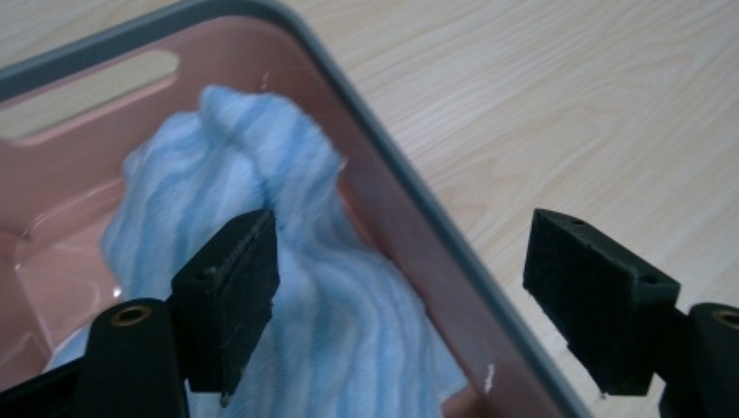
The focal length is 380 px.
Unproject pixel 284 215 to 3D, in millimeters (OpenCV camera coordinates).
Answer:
(-33, 2, 149)

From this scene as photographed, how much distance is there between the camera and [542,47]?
11.83 inches

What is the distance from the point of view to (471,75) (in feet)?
0.933

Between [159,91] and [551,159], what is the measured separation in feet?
0.822

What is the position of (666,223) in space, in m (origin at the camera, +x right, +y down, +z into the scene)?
(0.209, 0.010, 0.264)

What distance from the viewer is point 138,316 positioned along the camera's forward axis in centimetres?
6.5

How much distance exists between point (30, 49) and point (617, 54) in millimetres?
434

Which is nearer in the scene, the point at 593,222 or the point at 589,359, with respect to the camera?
the point at 589,359

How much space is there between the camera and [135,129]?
201mm

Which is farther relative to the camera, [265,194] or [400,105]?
[400,105]

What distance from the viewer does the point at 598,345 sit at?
7.4cm

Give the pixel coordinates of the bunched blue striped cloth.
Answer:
[288, 262]

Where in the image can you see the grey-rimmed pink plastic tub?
[419,201]

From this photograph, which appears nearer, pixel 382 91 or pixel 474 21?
pixel 382 91

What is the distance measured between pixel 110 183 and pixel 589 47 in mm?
363

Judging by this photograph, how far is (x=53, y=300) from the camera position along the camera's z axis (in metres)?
0.203

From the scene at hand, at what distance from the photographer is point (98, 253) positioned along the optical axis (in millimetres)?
213

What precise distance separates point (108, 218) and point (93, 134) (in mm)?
54

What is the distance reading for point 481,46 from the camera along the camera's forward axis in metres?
0.294
